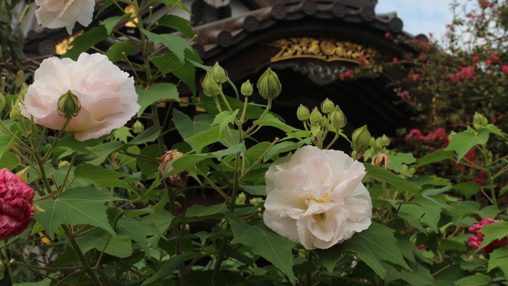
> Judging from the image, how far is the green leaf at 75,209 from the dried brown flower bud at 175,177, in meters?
0.161
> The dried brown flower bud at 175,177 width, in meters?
0.036
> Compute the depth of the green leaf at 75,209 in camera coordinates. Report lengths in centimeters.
90.5
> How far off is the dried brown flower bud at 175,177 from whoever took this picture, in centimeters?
102.0
